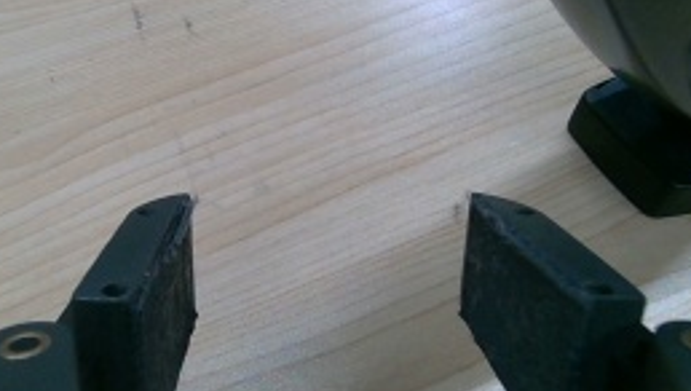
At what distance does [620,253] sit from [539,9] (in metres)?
0.12

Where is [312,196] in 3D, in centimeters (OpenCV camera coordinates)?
(-1.1, 0.1, 19.2)

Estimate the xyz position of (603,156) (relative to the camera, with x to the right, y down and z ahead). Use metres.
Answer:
(0.080, -0.012, 0.193)

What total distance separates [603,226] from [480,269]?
9.4 cm

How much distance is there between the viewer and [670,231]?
0.596 feet

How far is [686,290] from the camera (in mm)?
170

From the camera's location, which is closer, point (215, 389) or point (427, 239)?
point (215, 389)

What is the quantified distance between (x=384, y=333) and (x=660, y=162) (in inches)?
3.70

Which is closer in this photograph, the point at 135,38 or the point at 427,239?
the point at 427,239

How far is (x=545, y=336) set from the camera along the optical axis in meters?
0.08

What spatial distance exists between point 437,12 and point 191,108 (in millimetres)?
110

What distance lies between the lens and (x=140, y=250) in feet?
0.27

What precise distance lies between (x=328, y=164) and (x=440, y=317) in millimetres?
65

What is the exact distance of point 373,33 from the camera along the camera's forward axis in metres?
0.24

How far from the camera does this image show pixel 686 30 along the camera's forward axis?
0.12 meters

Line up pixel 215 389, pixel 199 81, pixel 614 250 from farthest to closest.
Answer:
pixel 199 81 > pixel 614 250 > pixel 215 389

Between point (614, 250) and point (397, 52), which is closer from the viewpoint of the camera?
point (614, 250)

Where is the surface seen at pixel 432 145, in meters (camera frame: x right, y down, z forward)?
(0.029, -0.017, 0.204)

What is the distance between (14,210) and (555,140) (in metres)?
0.19

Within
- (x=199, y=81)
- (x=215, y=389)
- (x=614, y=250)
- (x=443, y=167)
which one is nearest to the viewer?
(x=215, y=389)

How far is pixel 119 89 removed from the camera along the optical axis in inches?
8.97

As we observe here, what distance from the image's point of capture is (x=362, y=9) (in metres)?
0.25

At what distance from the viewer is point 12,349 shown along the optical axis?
0.06 m
